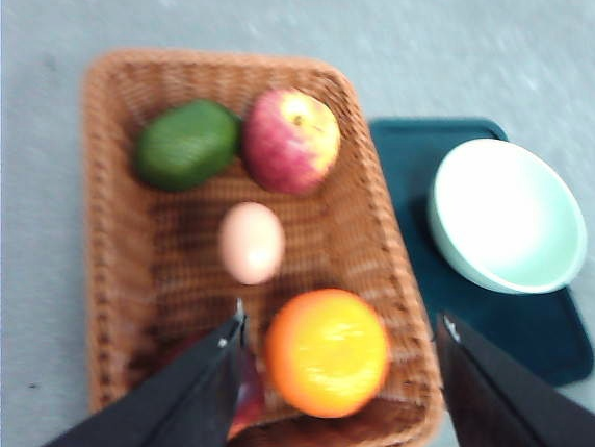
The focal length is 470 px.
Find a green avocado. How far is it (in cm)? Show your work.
Location: (187, 144)
Opposite edges: (136, 166), (239, 125)
Apparent span = sqrt((239 - 136)^2 + (166 - 125)^2) = 111 px
Real span ≈ 7.6 cm
Distance = focal length * real span / apparent span = 470 * 7.6 / 111 = 32.2 cm
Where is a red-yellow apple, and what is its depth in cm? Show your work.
Location: (291, 139)
Opposite edges: (291, 90), (291, 193)
Apparent span = 193 - 90 = 103 px
Real span ≈ 7.7 cm
Distance = focal length * real span / apparent span = 470 * 7.7 / 103 = 35.1 cm
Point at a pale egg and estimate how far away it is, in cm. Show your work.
Location: (250, 242)
Opposite edges: (252, 202), (252, 284)
Apparent span = 284 - 202 = 82 px
Real span ≈ 5.8 cm
Distance = focal length * real span / apparent span = 470 * 5.8 / 82 = 33.2 cm
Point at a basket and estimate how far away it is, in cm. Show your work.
Location: (115, 226)
Opposite edges: (88, 262), (405, 251)
Apparent span = sqrt((405 - 88)^2 + (262 - 251)^2) = 317 px
Real span ≈ 20.1 cm
Distance = focal length * real span / apparent span = 470 * 20.1 / 317 = 29.8 cm
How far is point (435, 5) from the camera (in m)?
0.586
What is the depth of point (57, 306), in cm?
30.9
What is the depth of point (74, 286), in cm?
31.7
